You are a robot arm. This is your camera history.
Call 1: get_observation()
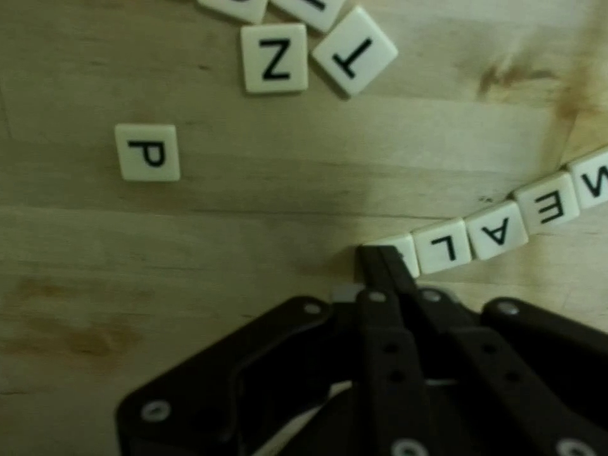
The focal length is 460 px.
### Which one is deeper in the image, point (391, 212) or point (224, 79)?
Point (391, 212).

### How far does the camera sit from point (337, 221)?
0.168 m.

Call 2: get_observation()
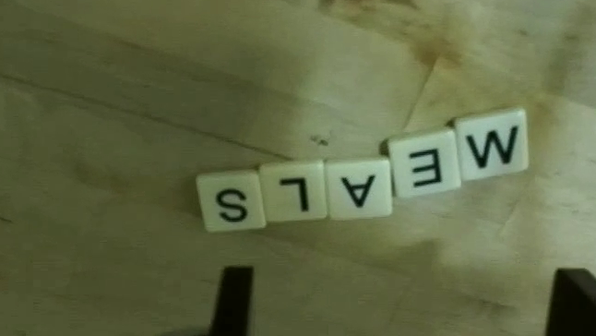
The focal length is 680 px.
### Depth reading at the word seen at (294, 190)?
0.198 m.

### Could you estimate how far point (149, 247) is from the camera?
0.212 m.

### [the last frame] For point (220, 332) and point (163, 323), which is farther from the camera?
Point (163, 323).

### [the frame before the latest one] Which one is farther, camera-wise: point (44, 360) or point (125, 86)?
Point (44, 360).

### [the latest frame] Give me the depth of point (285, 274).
0.216 m.

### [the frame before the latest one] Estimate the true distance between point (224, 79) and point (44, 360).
0.143 m.

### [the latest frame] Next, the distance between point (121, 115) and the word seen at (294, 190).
0.053 m.

